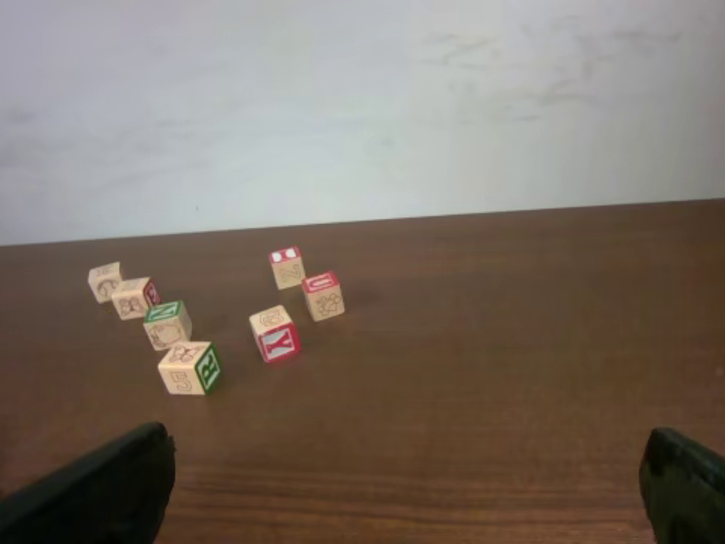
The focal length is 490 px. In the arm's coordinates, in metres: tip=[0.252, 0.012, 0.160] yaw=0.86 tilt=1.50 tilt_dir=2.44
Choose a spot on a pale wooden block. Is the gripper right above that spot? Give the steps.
Pale wooden block: pixel (165, 319)
Where the gripper would land: below the picture
Error right in the picture ~ -0.227 m
Error up in the picture ~ 0.284 m
Picture right, in the arm's axes = (cos(yaw), sin(yaw)) = (cos(0.86), sin(0.86)) = (0.652, 0.758)
Picture up, in the arm's axes = (-sin(yaw), cos(yaw)) = (-0.758, 0.652)
Move = error right * picture right + error up * picture up = -0.227 * (0.652, 0.758) + 0.284 * (-0.758, 0.652) = (-0.363, 0.013) m
Goal = tip + move = (0.252, 0.012) + (-0.363, 0.013) = (-0.111, 0.025) m
Distance to move = sqrt((-0.363)**2 + 0.013**2) = 0.363 m
Lined up (within 0.02 m)? 0.363 >= 0.02, so no
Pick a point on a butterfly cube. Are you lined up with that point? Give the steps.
Butterfly cube: pixel (189, 367)
Where the gripper would land: below the picture
Error right in the picture ~ -0.178 m
Error up in the picture ~ 0.214 m
Picture right, in the arm's axes = (cos(yaw), sin(yaw)) = (cos(0.86), sin(0.86)) = (0.652, 0.758)
Picture up, in the arm's axes = (-sin(yaw), cos(yaw)) = (-0.758, 0.652)
Move = error right * picture right + error up * picture up = -0.178 * (0.652, 0.758) + 0.214 * (-0.758, 0.652) = (-0.278, 0.005) m
Goal = tip + move = (0.252, 0.012) + (-0.278, 0.005) = (-0.026, 0.017) m
Distance to move = sqrt((-0.278)**2 + 0.005**2) = 0.278 m
Lined up (within 0.02 m)? 0.278 >= 0.02, so no
